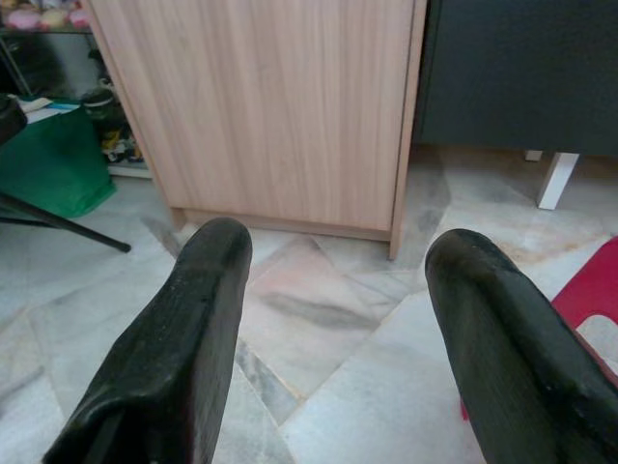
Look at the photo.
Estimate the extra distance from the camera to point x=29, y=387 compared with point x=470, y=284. 65.0 centimetres.
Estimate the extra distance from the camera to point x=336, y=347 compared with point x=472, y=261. 66.9 centimetres.
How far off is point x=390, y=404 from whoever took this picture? 66.3 centimetres.
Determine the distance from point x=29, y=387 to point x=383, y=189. 78.2 centimetres.
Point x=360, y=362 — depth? 72.6 centimetres.
